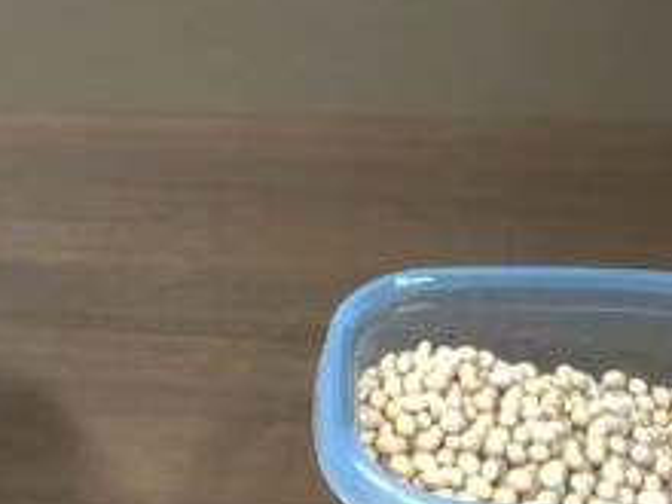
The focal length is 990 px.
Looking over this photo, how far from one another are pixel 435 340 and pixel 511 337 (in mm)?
26

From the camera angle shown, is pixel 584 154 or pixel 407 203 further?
pixel 584 154

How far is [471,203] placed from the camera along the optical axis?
0.540m

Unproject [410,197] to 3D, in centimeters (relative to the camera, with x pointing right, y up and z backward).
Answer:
(4.0, 3.1, -54.5)

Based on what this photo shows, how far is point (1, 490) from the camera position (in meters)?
0.353

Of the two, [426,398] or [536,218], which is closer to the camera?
[426,398]

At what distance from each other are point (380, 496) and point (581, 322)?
0.388 feet

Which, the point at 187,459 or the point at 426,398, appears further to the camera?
the point at 187,459

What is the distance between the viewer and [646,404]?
0.336m

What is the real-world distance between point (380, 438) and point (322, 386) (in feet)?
0.073

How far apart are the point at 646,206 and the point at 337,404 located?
0.308 metres

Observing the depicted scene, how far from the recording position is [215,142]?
0.601 metres

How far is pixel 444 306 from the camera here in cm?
34.3

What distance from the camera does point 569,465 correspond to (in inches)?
11.64

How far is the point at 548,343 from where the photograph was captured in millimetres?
349

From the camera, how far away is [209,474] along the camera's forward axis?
365 mm

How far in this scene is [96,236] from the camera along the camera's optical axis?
1.645 ft

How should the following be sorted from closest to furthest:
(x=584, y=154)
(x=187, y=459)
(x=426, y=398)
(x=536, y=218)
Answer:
(x=426, y=398), (x=187, y=459), (x=536, y=218), (x=584, y=154)

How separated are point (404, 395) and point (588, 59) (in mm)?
365

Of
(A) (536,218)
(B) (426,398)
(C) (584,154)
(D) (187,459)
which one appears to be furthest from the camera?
(C) (584,154)

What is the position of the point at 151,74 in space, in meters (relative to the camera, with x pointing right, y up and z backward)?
(-0.119, 0.114, -0.620)

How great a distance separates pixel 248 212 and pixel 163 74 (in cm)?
14.5

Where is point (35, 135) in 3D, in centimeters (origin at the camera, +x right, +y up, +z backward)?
(-18.8, 7.2, -60.0)
